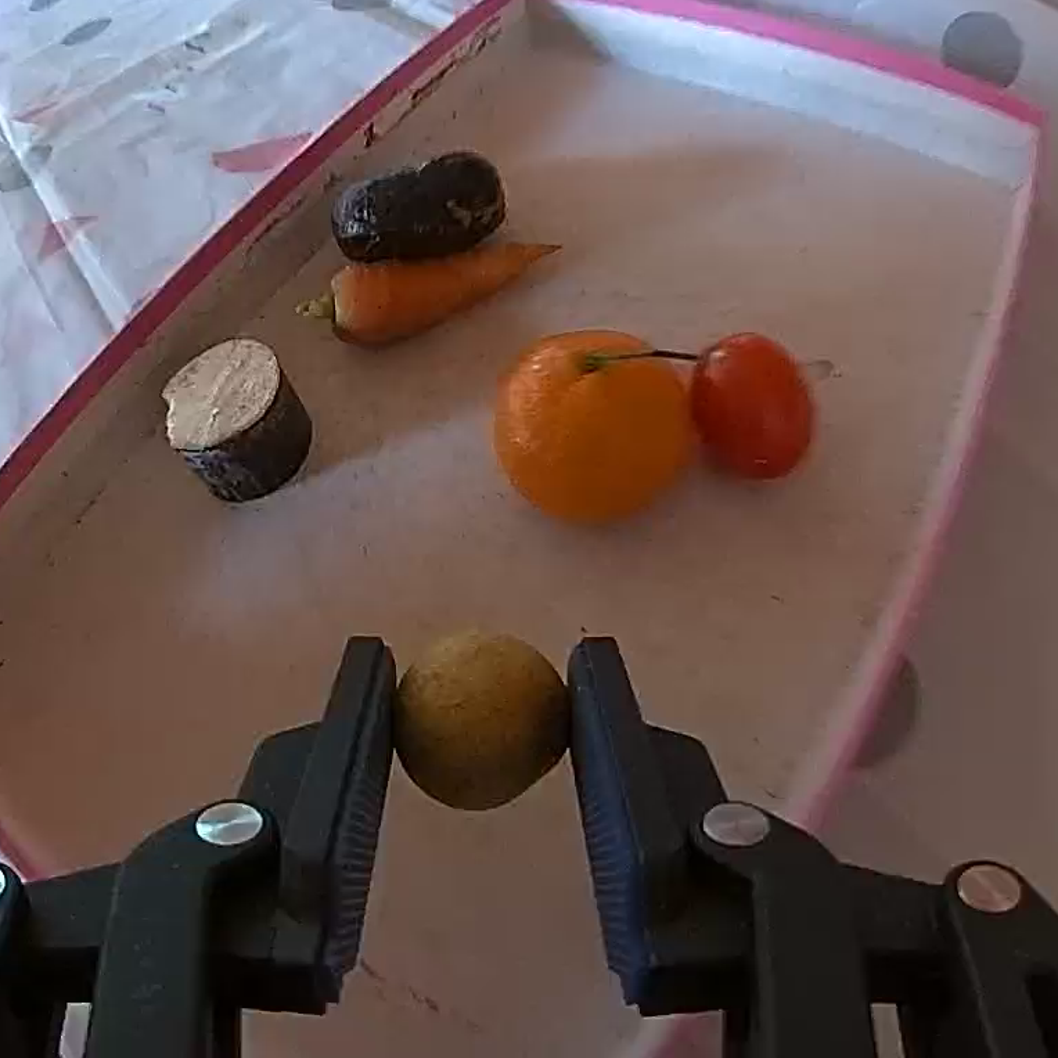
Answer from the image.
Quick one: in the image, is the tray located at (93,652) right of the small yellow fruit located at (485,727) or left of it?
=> left
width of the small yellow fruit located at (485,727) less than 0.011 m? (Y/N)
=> N
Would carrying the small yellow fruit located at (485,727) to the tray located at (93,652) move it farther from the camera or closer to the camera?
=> farther
